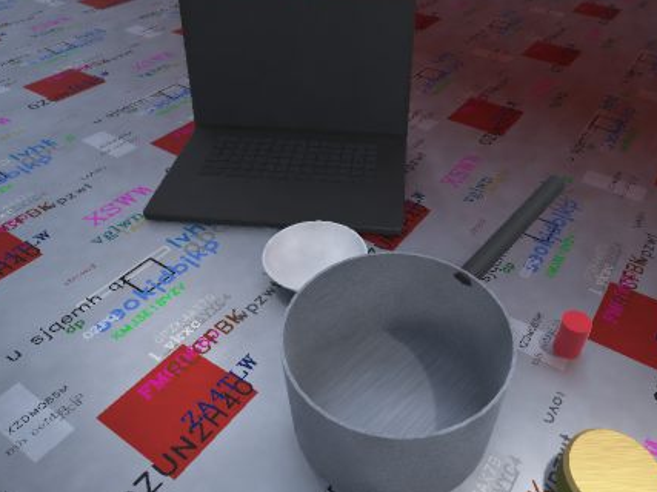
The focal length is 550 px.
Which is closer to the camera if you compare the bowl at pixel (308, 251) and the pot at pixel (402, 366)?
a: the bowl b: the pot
b

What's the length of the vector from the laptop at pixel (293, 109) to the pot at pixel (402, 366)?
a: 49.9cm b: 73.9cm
a

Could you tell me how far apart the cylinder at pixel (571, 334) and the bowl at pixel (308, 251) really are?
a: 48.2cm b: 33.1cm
b

